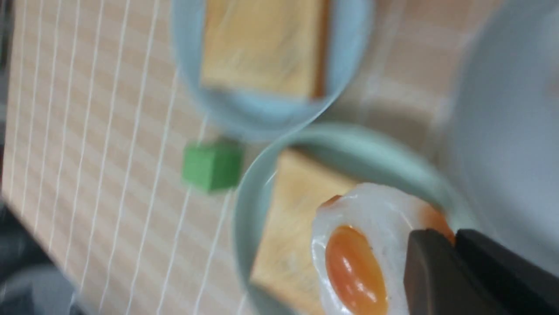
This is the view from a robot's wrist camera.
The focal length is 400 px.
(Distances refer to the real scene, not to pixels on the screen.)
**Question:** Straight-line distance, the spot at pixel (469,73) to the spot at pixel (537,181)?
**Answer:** 67 millimetres

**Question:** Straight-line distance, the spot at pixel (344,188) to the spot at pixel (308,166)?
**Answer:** 31 millimetres

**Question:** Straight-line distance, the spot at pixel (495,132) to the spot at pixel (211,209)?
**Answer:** 245 millimetres

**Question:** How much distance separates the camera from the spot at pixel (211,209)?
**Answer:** 367 millimetres

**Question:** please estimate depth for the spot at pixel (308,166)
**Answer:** 272 millimetres

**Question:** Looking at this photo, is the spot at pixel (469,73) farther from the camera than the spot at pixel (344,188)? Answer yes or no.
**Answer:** No

